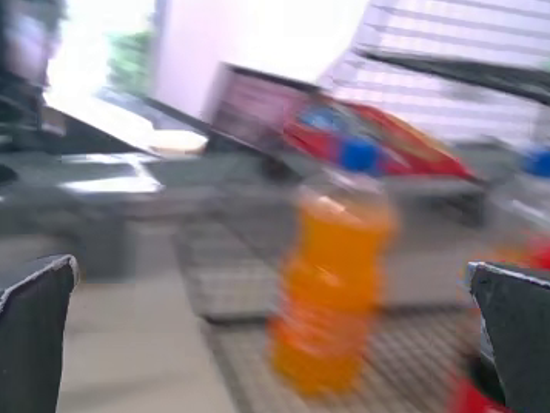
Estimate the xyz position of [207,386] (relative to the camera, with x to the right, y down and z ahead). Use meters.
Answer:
(-0.043, 0.114, 0.385)

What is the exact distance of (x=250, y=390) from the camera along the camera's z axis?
38.7 cm

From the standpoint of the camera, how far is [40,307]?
0.277 feet

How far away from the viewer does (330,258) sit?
362 mm

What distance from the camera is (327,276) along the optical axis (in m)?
0.364

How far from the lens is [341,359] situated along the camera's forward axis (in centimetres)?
38.5

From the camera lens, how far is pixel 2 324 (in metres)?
0.070

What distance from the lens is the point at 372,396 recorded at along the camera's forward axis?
402mm

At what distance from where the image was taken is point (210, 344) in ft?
1.392

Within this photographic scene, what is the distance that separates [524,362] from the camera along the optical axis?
0.299ft

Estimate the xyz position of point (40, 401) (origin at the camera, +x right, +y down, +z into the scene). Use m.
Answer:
(-0.032, 0.027, 0.081)

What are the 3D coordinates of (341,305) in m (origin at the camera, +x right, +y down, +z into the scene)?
(0.039, 0.059, 0.368)
